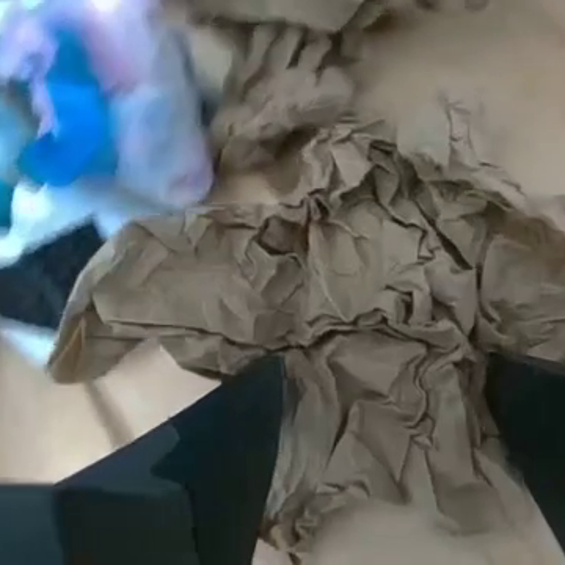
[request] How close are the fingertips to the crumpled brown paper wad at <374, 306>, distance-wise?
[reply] 0.014 m
